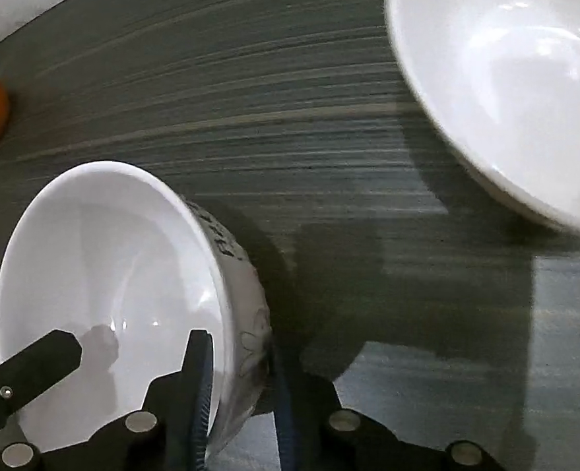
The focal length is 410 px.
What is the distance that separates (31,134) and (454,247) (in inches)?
10.56

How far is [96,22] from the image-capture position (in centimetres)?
23.0

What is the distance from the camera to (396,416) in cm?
13.6

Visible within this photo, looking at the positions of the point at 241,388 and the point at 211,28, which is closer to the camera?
the point at 241,388

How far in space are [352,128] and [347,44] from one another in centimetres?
4.0

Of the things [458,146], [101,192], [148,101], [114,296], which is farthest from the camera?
[148,101]

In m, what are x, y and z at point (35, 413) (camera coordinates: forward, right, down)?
(0.131, -0.101, 0.073)

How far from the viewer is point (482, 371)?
0.128 m

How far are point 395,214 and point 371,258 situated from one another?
0.71 inches

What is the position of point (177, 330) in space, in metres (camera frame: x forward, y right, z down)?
(0.162, -0.046, 0.039)

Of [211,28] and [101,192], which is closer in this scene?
[101,192]

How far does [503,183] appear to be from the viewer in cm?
8.9

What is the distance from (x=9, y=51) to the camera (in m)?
0.278

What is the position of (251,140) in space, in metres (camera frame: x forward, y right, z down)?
(0.172, -0.016, -0.041)

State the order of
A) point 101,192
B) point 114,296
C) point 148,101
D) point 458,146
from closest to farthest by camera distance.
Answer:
point 458,146 → point 101,192 → point 114,296 → point 148,101

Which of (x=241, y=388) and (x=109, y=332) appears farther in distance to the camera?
(x=109, y=332)

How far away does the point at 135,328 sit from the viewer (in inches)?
6.59

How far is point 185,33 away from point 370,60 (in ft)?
0.338

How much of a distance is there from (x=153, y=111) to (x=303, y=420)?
0.559ft

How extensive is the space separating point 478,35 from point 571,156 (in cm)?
5.6

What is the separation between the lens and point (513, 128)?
0.426 feet

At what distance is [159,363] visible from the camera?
0.163 m

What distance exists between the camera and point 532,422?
11.7 centimetres
